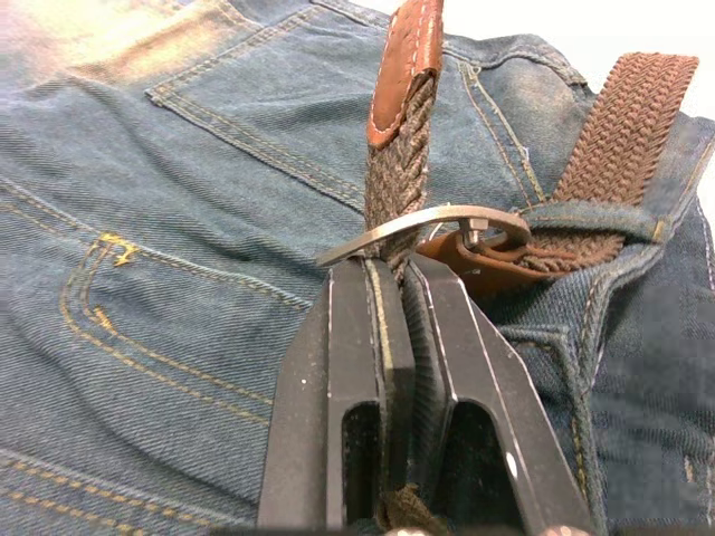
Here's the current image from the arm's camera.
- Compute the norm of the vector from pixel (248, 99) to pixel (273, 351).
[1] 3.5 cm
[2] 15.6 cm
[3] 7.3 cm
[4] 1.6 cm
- 2
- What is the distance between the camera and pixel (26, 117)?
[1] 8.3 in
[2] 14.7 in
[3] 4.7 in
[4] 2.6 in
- 1
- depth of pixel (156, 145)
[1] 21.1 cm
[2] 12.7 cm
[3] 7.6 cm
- 1
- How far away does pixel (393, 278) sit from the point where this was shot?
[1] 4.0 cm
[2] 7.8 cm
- 2
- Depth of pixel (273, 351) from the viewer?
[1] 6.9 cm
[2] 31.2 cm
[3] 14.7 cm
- 3
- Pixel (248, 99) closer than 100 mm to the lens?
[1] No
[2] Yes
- 1
